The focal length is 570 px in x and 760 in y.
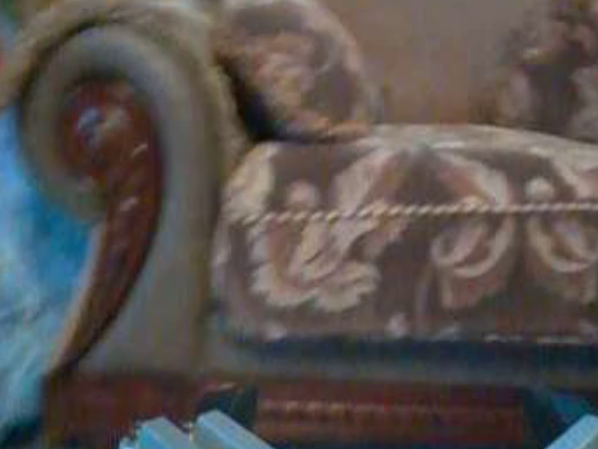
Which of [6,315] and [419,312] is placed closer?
[419,312]

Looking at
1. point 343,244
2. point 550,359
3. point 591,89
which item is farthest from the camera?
point 591,89

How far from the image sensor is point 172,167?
2.986 ft

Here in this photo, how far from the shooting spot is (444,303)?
2.851 ft

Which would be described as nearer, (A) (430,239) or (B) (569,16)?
(A) (430,239)

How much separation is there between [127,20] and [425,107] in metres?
0.978

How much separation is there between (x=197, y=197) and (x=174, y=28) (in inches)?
7.80

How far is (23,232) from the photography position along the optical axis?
1.050 metres

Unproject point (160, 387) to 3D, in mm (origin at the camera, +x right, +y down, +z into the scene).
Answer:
(-229, 205, 992)

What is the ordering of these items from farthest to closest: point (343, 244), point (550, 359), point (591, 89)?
point (591, 89) → point (550, 359) → point (343, 244)

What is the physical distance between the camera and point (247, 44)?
3.123 feet

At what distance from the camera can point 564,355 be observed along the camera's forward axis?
98.4 centimetres

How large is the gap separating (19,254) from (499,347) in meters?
0.853

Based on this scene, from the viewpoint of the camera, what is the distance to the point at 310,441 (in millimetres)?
989

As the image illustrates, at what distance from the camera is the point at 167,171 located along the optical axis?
0.913 meters

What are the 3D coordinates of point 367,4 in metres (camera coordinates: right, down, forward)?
(0.210, -0.497, 1.681)

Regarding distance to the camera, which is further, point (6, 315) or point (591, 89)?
point (591, 89)

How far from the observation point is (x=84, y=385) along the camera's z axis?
3.248 feet

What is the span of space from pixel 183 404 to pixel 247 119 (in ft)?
1.248

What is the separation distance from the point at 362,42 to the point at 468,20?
33.8cm

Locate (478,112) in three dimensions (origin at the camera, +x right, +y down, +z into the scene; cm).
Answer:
(50.9, -23.8, 154.3)

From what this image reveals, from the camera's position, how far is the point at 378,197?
867mm

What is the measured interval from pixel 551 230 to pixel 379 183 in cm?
28.0
